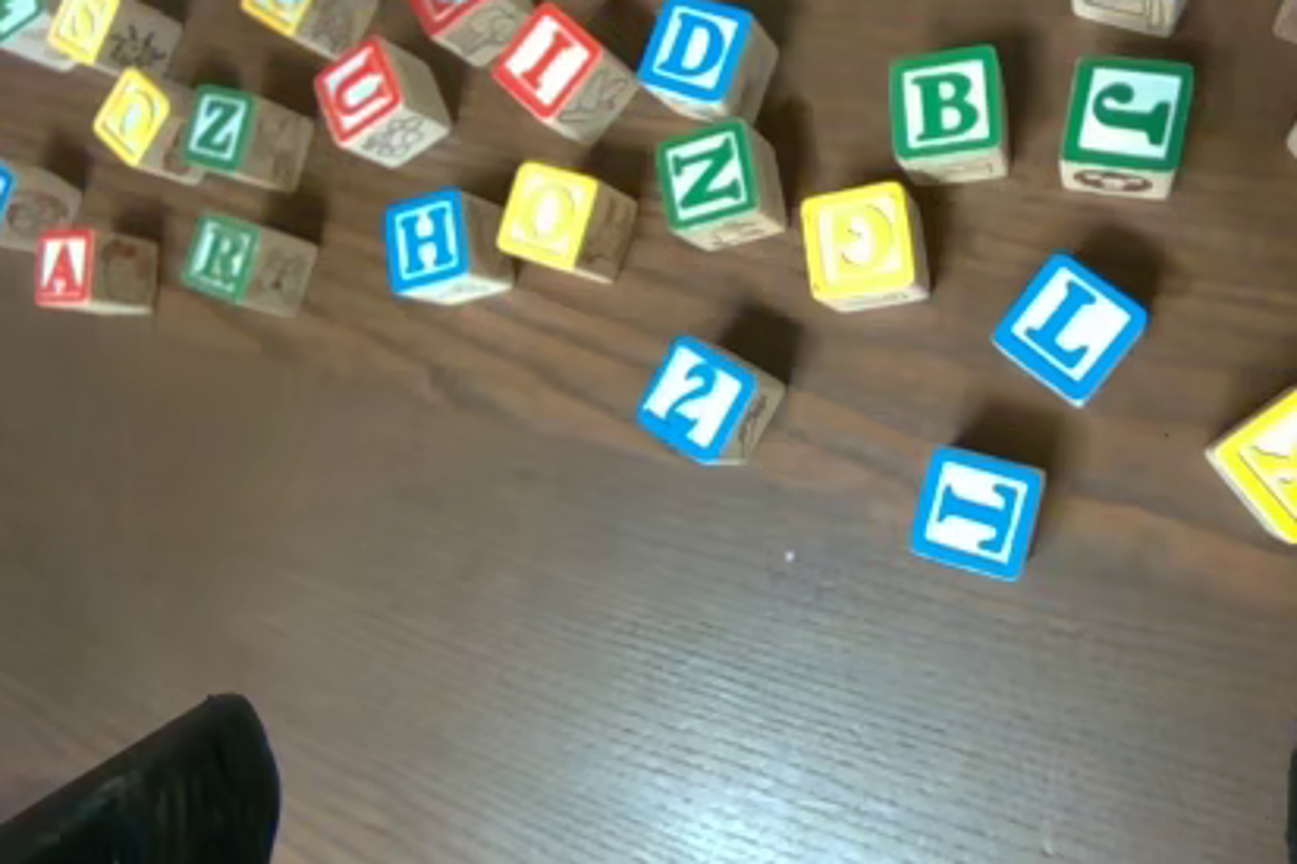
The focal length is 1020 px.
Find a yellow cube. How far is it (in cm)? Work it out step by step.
Pixel: (865, 224)
Edge pixels: (855, 191), (874, 305)
Apparent size = sqrt((874 - 855)**2 + (305 - 191)**2) = 116 px
Physical size ~ 3.3 cm
Distance = focal length * physical size / apparent size = 1020 * 3.3 / 116 = 29.0 cm
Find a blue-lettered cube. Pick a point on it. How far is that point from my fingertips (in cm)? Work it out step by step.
Where the fingertips would meet: pixel (751, 749), depth ~ 9.5 cm
Blue-lettered cube: pixel (1072, 322), depth ~ 27.1 cm
Forward = object depth - fingertip depth = 27.1 - 9.5 = 17.6 cm
Right of the fingertips ~ 8.5 cm
Down from the fingertips ~ -4.9 cm
Distance = sqrt(forward**2 + right**2 + down**2) = sqrt(17.6**2 + 8.5**2 + (-4.9)**2) = 20.1 cm
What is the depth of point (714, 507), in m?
0.330
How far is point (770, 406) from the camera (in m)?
0.318
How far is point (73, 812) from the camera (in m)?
0.071
